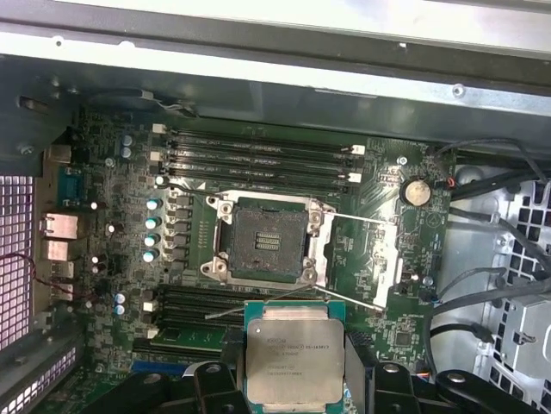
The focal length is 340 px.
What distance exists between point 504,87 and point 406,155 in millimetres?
154

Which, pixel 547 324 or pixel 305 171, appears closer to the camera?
pixel 547 324

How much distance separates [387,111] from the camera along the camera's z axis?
18.5cm

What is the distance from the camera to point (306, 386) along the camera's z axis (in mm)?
151

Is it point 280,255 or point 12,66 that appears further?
point 280,255

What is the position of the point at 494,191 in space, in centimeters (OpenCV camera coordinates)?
(19.1, -1.7, 29.2)

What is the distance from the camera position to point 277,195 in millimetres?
271

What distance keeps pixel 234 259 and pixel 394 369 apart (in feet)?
0.581

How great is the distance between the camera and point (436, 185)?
0.273 metres

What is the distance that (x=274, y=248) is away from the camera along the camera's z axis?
0.897ft

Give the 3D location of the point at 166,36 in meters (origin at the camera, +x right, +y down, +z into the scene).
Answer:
(-0.037, -0.060, 0.115)

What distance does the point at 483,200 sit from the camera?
0.960ft

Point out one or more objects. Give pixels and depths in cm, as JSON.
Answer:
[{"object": "cpu", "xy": [295, 361], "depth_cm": 15.0}, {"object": "bare socket", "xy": [262, 236], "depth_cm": 27.2}]

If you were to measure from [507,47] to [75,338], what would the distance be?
430 millimetres

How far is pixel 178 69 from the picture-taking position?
0.383 feet

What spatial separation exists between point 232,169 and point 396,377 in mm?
196

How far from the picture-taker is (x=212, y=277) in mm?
276

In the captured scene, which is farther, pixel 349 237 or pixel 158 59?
pixel 349 237
